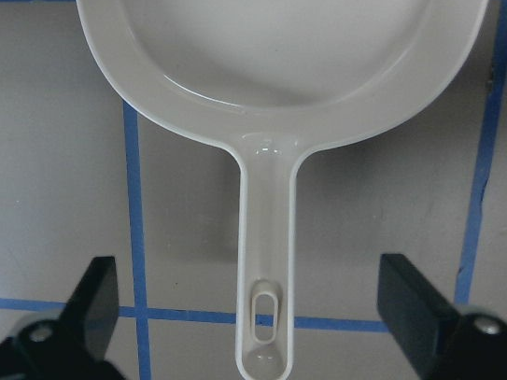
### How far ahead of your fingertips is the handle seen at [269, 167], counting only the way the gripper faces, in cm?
About 10.1cm.

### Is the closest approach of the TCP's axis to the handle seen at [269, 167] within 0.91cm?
No.

